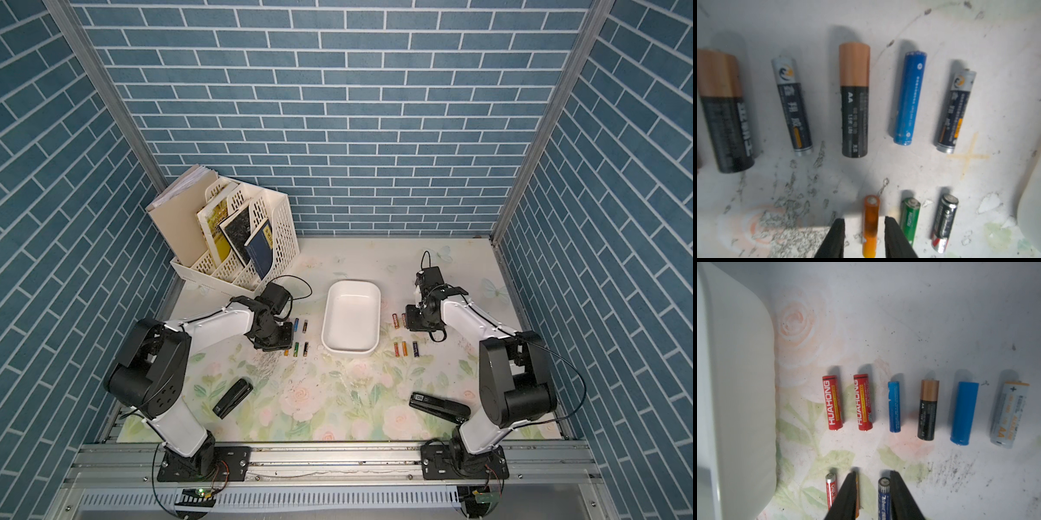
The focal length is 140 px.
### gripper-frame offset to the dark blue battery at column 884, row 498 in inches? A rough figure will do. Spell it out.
right: one inch, down: two inches and forward: one inch

